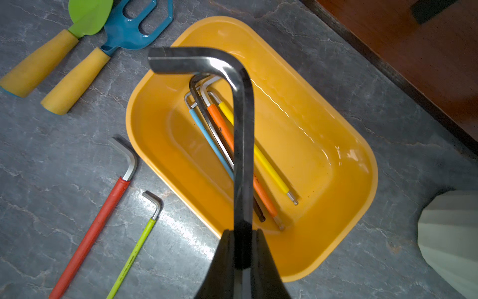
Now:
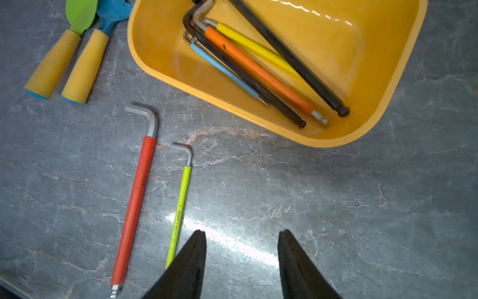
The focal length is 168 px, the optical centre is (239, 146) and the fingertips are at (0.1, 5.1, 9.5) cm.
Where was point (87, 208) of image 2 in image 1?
[41, 218]
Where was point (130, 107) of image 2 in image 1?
[112, 142]
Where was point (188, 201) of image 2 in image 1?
[145, 247]
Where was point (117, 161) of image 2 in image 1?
[85, 184]
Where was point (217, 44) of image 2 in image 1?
[215, 123]
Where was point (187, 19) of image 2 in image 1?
[193, 81]
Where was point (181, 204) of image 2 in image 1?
[137, 250]
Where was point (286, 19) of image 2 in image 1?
[280, 125]
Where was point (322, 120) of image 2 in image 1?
[279, 225]
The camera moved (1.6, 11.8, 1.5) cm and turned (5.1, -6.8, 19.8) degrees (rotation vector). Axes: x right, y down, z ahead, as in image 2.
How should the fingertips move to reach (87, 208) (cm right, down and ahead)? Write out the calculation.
Same point in image 1: (41, 218)
Lens distortion: small
Corrected for the turn = (41, 218) rotated by (-5.1, 6.8, -19.8) degrees = (108, 284)
Shift in y = 284 − 208 = 76 px
Pixels from centre = 284 − 146 = 138 px
Depth = (focal length × move down − pixels from centre × move ahead) / shift = (168 × 11.8 − 138 × 1.5) / 76 = (1982.4 − 207) / 76 = 1775.4 / 76 = 23.4 cm
Right of the camera ≈ -21.2 cm
Down from the camera ≈ 8.1 cm
From the fingertips = (right, down, depth) − fingertips = (-21.2, 8.1, 23.4) − (0.1, 5.1, 9.5) = (-21.3, 3.0, 13.9) cm
Between the fingers? no
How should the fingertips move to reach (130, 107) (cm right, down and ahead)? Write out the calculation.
Same point in image 1: (112, 142)
Lens distortion: small
Corrected for the turn = (112, 142) rotated by (-5.1, 6.8, -19.8) degrees = (147, 194)
Shift in y = 194 − 107 = 87 px
Pixels from centre = 194 − 146 = 48 px
Depth = (focal length × move down − pixels from centre × move ahead) / shift = (168 × 11.8 − 48 × 1.5) / 87 = (1982.4 − 72) / 87 = 1910.4 / 87 = 22.0 cm
Right of the camera ≈ -14.4 cm
Down from the camera ≈ -4.8 cm
From the fingertips = (right, down, depth) − fingertips = (-14.4, -4.8, 22.0) − (0.1, 5.1, 9.5) = (-14.5, -9.9, 12.5) cm
Between the fingers? no
